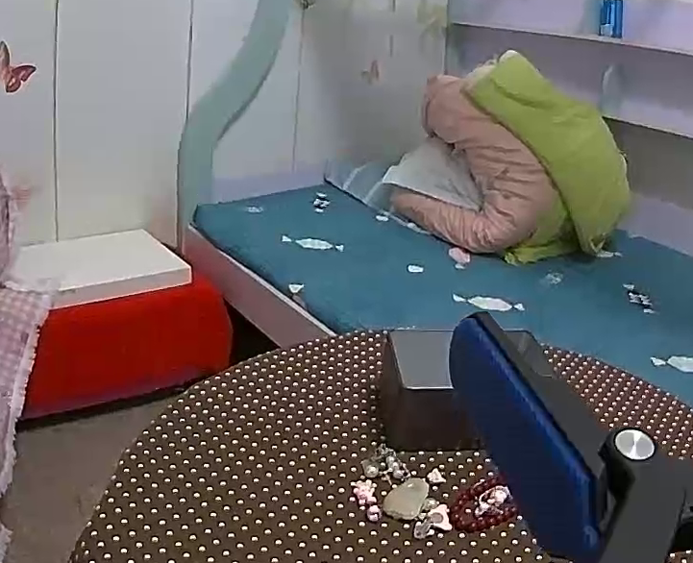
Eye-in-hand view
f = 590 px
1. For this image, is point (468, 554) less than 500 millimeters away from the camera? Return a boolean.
true
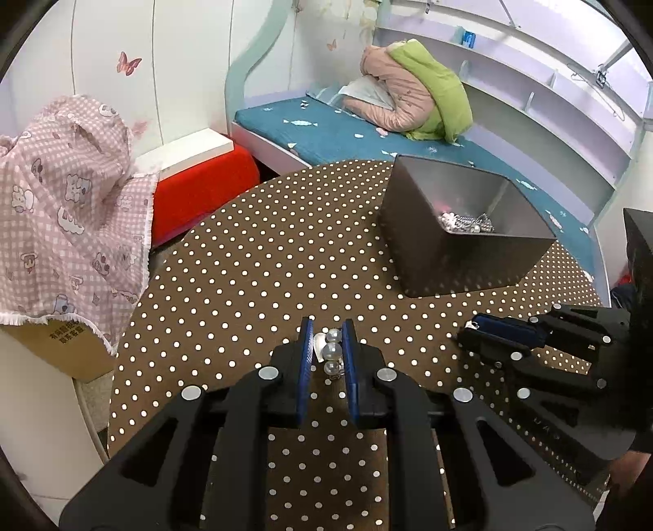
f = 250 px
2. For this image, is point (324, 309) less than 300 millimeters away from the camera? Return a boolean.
true
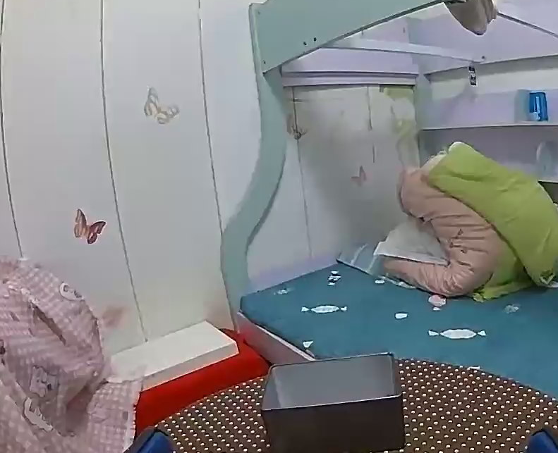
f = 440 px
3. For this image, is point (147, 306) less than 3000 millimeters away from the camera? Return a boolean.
true
